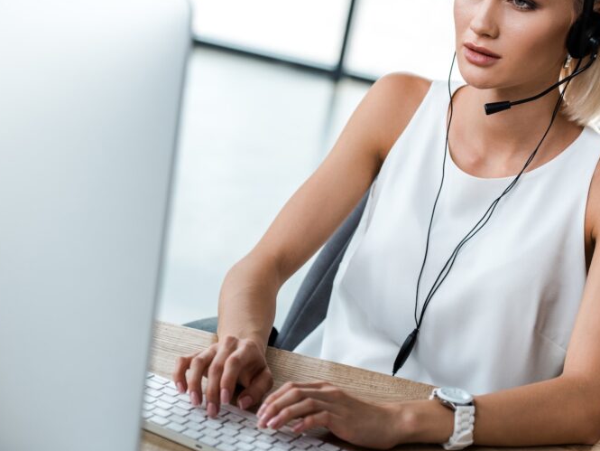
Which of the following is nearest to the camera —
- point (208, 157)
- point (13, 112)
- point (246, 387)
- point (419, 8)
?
point (13, 112)

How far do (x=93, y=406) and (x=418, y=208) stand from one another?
3.56 ft

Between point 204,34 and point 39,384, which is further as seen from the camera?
point 204,34

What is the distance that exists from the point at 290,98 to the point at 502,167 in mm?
4829

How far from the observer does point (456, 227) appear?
1.61 metres

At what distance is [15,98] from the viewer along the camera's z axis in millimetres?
636

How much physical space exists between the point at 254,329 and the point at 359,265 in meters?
0.38

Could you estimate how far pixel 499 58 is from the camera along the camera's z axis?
1484mm

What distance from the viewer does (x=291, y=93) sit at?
654 cm

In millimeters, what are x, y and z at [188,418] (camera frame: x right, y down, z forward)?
(-122, 210, 1048)

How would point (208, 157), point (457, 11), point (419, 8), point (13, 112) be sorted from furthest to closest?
point (419, 8), point (208, 157), point (457, 11), point (13, 112)

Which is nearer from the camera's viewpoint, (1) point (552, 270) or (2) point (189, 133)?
(1) point (552, 270)

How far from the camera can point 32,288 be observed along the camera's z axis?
0.64 metres

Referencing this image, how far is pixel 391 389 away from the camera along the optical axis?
4.06 ft

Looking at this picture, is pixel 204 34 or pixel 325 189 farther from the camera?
pixel 204 34

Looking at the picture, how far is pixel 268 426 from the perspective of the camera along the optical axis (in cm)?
103

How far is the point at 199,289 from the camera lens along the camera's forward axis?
3521 mm

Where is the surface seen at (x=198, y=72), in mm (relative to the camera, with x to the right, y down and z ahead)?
(-696, -1041, 6530)

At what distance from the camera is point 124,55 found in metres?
0.59

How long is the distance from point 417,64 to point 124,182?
7.12 metres

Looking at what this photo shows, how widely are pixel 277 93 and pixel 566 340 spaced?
5013 mm

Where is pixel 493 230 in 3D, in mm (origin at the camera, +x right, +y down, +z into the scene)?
(321, 7, 1588)

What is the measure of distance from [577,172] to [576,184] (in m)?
0.02
